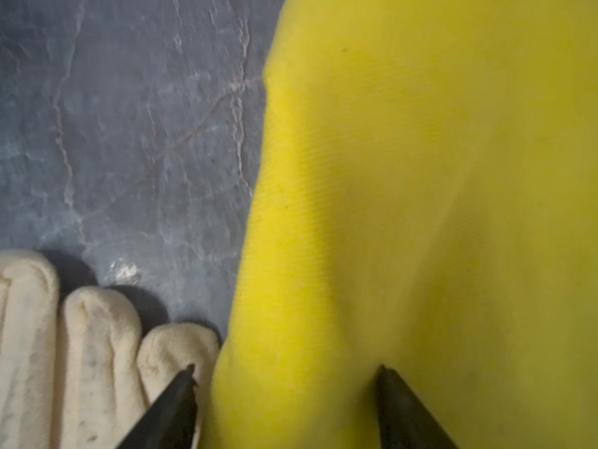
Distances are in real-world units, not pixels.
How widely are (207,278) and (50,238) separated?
6.0 centimetres

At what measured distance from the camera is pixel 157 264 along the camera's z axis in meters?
0.116

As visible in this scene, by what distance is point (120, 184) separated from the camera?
0.388 feet

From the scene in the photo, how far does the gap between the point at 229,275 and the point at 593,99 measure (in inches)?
5.02

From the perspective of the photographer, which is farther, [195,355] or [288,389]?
[195,355]

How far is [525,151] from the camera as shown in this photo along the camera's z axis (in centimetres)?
10.1

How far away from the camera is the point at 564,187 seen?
0.103 metres

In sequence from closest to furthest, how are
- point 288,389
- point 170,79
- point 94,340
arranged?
point 288,389, point 94,340, point 170,79

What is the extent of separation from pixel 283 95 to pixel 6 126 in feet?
0.379

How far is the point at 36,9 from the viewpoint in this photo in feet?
0.407

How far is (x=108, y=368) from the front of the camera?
9.9 cm

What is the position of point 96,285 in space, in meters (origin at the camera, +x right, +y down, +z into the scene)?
(-0.074, 0.021, 0.112)

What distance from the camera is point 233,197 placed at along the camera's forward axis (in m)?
0.123

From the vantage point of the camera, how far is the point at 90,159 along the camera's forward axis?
0.118 metres

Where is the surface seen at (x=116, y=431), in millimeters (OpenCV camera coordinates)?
(-57, 60, 98)

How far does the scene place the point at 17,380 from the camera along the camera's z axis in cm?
9.6

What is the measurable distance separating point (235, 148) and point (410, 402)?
0.323 ft

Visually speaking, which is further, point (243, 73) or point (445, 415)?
point (243, 73)

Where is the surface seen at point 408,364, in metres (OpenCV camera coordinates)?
(0.033, 0.040, 0.101)

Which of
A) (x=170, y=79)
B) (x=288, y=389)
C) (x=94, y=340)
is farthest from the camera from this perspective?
(x=170, y=79)

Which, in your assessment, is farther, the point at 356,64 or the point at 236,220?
the point at 236,220

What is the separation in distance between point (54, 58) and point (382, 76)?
5.15 inches

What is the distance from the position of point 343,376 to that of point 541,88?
97mm
